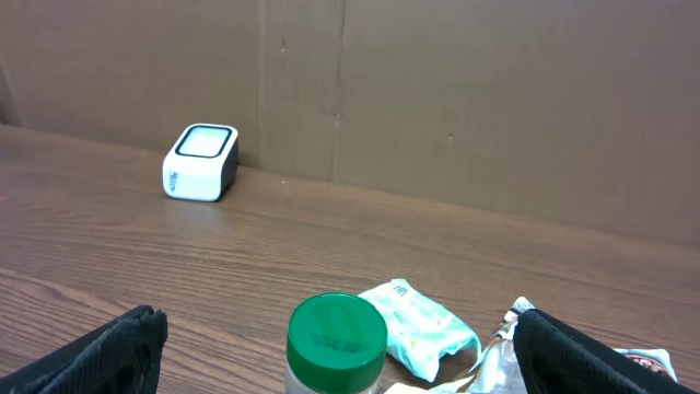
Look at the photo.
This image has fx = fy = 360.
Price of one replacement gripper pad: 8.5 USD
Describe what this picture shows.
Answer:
A brown wood-grain table holds a small white device with a square face, a green-capped container and some crumpled wrappers, with two dark gripper fingers at the bottom and a plain brown panel behind.
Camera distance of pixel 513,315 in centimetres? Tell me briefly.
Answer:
Measured from the camera, pixel 513,315 is 33 cm away.
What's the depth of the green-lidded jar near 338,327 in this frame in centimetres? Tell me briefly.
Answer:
The distance between the lens and the green-lidded jar near 338,327 is 23 cm.
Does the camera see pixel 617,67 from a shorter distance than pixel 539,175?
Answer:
yes
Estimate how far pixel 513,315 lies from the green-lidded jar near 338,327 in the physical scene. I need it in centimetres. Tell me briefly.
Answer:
The real-world distance between the green-lidded jar near 338,327 and pixel 513,315 is approximately 19 cm.
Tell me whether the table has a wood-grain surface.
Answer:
Yes, it does
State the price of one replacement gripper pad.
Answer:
One replacement gripper pad costs 8.5 USD.
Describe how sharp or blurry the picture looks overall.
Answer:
Mostly sharp and clear
